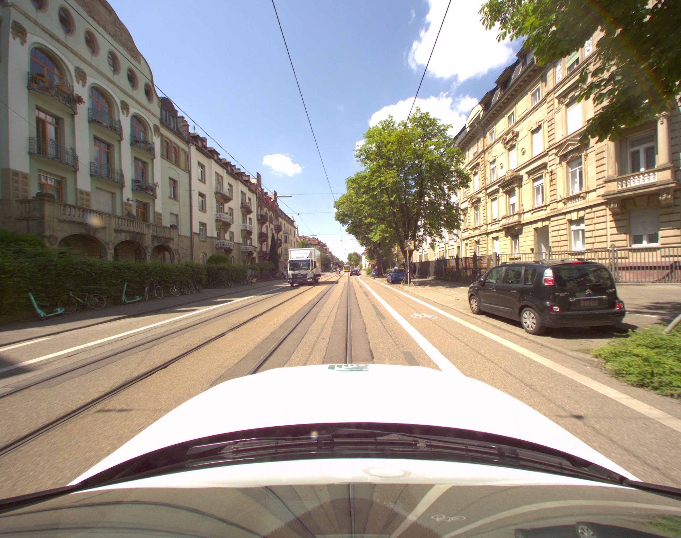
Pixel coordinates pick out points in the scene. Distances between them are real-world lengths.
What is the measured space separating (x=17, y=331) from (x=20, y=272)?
8.56ft

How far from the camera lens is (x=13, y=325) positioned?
318 inches

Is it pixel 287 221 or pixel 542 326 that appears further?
pixel 287 221

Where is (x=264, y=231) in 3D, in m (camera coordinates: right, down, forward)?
(-16.61, -7.32, 52.69)

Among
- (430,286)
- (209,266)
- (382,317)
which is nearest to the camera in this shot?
(382,317)

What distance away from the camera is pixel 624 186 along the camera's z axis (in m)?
13.1

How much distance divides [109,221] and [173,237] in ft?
19.2

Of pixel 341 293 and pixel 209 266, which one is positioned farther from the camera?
pixel 209 266

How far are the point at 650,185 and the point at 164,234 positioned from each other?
30970mm

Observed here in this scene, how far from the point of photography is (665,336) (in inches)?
140

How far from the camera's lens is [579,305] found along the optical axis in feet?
17.0

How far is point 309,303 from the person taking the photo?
1115 centimetres

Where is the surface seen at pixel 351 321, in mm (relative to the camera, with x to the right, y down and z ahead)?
(159, 1489, 7060)

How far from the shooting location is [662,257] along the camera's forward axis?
499 inches

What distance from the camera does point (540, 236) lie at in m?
20.3

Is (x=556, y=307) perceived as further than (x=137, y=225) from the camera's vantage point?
No

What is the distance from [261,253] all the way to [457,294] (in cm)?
4406

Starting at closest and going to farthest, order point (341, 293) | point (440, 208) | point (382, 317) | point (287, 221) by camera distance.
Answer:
1. point (382, 317)
2. point (341, 293)
3. point (440, 208)
4. point (287, 221)

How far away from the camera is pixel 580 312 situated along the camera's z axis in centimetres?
511

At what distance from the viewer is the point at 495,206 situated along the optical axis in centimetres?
2580

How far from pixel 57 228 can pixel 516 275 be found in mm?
20633

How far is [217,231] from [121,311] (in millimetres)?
25216

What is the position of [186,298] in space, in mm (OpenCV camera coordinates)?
(-9222, 1779, 14764)
